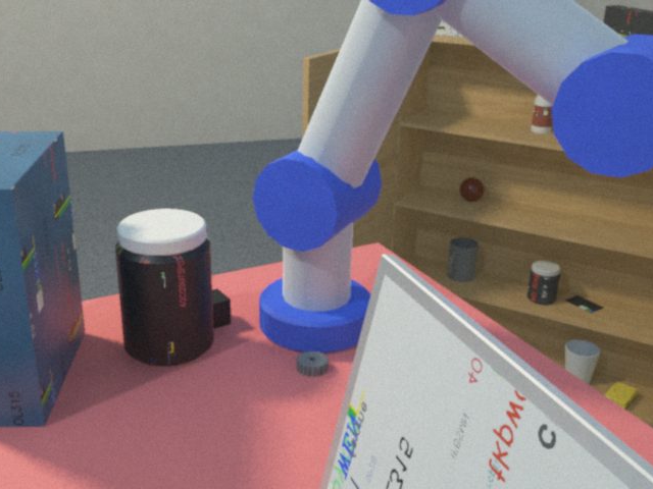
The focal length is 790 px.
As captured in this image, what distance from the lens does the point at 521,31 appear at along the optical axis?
578 mm

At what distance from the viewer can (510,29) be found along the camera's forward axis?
1.904 feet

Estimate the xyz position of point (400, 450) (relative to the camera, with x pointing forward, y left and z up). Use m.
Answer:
(0.411, -0.038, -0.107)

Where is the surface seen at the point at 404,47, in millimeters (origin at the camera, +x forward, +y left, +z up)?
(636, -62, 158)

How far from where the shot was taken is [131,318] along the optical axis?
28.07 inches

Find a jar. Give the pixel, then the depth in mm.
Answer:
(164,286), 691 mm

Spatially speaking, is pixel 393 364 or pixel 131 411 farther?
pixel 131 411

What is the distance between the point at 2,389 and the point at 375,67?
395mm

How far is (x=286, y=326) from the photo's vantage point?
29.56 inches

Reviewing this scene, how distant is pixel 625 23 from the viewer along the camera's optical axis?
1.806 metres

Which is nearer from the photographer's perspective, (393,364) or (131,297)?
(393,364)

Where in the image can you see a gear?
(312,364)

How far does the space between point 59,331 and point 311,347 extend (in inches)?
9.03

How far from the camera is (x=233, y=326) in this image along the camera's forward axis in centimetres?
80.2

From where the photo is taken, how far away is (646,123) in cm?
54.5

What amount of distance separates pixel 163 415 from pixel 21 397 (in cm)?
11.4

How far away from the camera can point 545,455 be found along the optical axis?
31.9 cm

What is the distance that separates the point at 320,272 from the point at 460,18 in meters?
0.267

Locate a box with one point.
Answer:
(9, 275)
